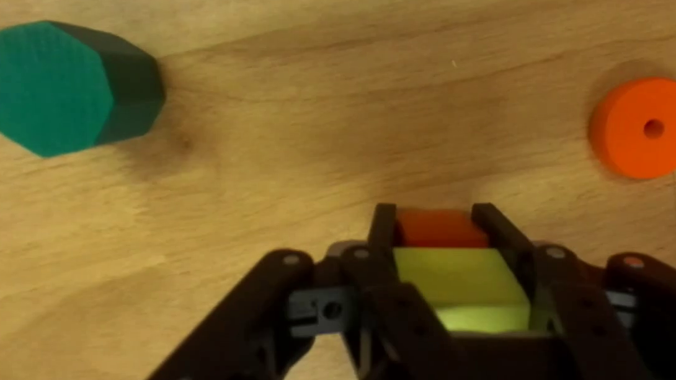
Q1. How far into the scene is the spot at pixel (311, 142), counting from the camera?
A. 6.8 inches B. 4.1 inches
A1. A. 6.8 inches

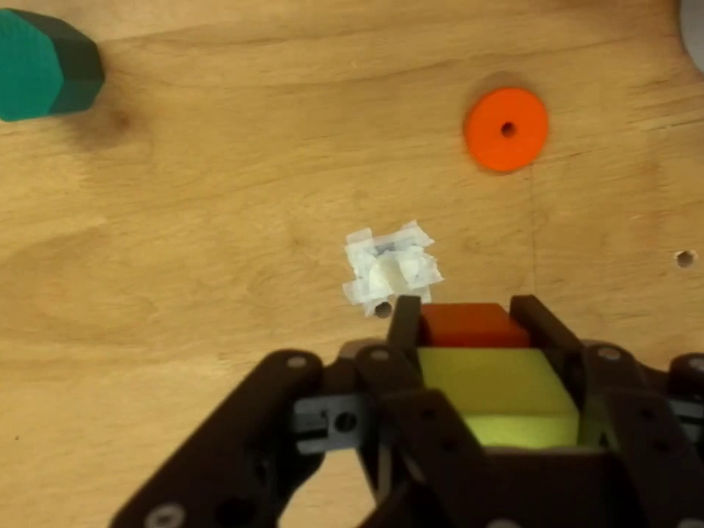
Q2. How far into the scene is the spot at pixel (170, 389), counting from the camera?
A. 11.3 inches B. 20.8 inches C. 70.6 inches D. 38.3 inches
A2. A. 11.3 inches

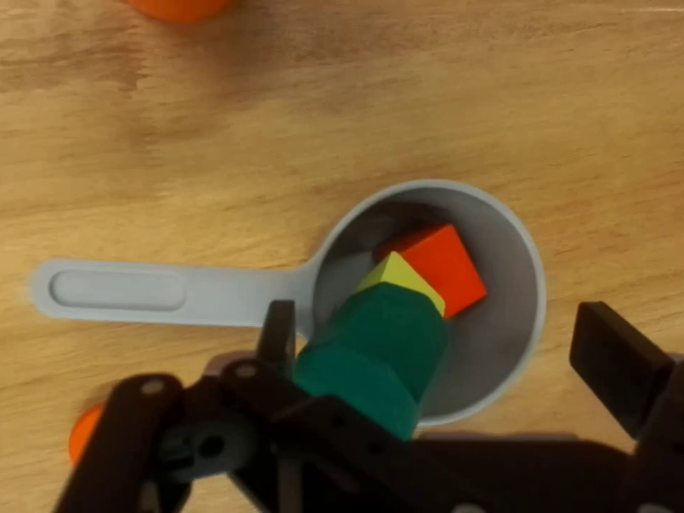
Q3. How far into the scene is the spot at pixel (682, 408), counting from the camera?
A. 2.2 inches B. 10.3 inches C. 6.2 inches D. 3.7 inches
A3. D. 3.7 inches

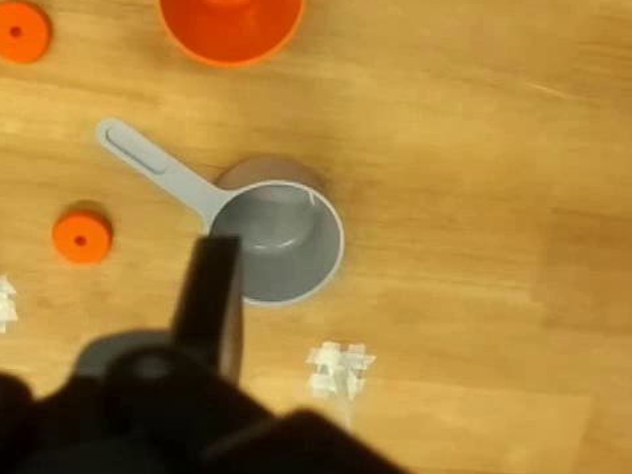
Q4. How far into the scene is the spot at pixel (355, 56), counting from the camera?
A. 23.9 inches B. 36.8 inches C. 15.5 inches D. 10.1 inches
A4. A. 23.9 inches

